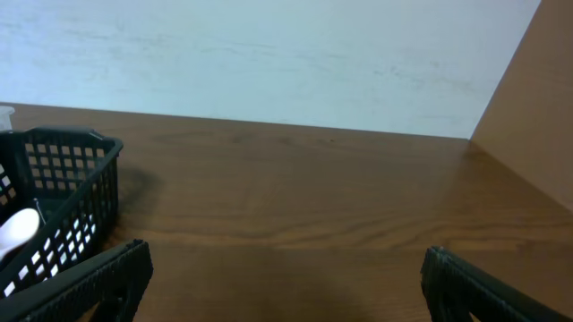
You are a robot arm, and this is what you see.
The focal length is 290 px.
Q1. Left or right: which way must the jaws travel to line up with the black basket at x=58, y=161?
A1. left

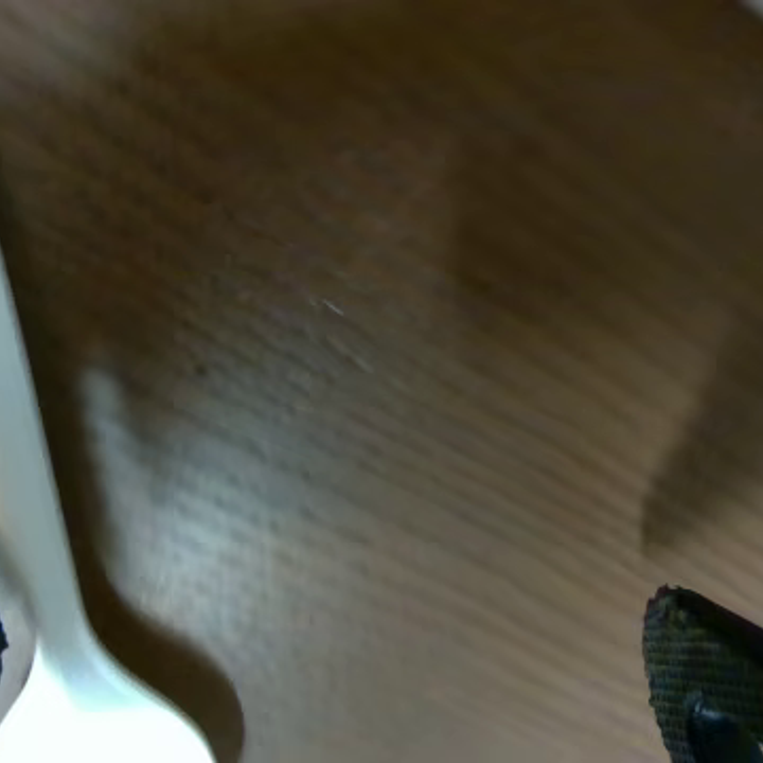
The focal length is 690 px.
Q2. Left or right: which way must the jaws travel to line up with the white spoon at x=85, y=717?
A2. left

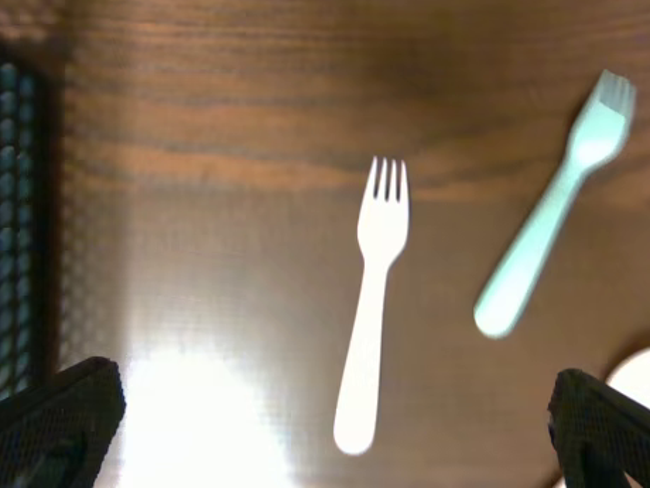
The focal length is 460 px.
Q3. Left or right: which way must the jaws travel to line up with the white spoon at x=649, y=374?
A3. right

